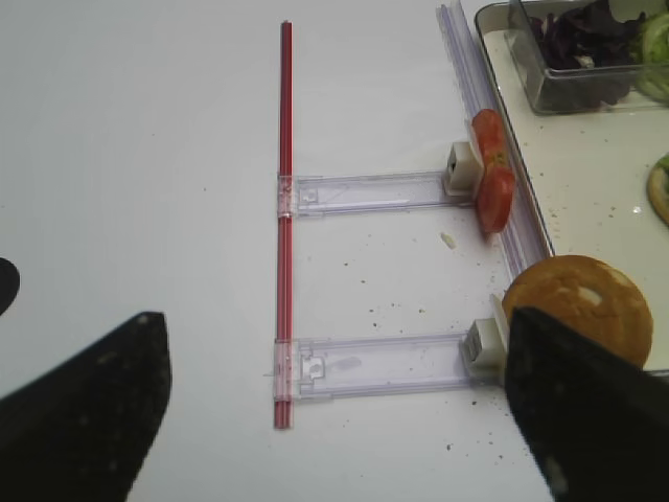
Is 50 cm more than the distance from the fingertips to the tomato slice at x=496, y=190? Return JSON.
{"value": true}
